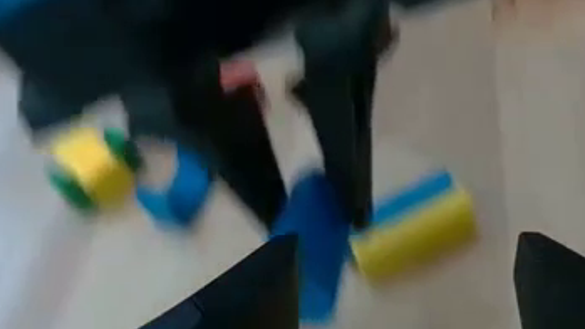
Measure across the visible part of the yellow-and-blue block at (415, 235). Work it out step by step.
Real size ≈ 4.3 cm
Endpoints: (394, 196), (429, 261)
Size in pixels = sqrt((429 - 394)^2 + (261 - 196)^2) = 74 px
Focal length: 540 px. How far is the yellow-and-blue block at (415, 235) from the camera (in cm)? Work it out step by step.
Distance from the camera = focal length * real size / size in pixels = 540 * 4.3 / 74 = 31.4 cm
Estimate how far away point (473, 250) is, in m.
0.310
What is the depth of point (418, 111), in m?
0.384
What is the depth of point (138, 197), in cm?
36.0
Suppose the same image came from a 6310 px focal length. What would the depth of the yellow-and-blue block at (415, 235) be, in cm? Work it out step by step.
Distance from the camera = focal length * real size / size in pixels = 6310 * 4.3 / 74 = 366.7 cm
